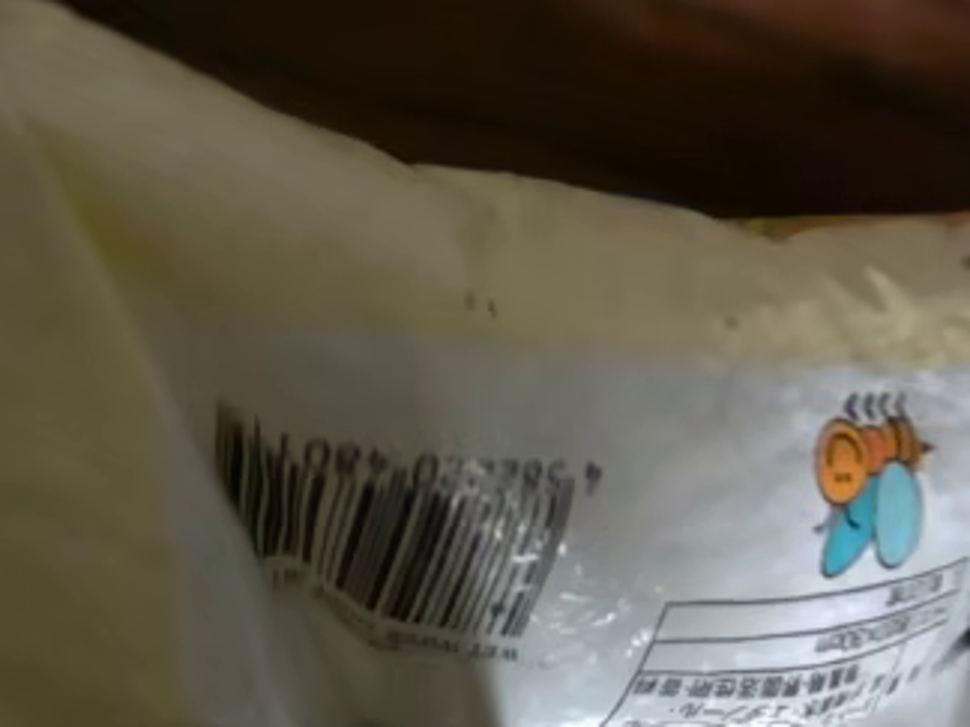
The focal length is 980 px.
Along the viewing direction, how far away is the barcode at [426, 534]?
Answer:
85 millimetres.
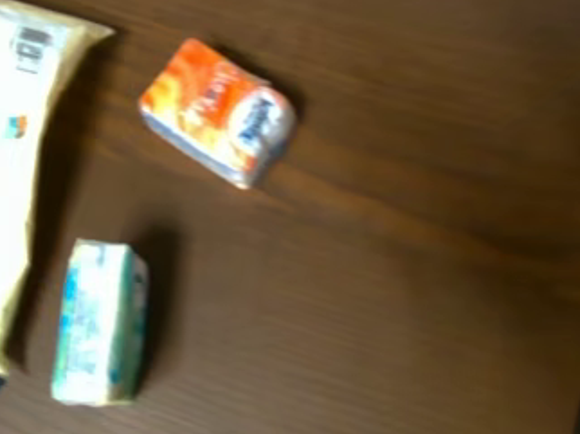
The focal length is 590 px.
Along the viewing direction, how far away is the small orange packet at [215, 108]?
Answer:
303 millimetres.
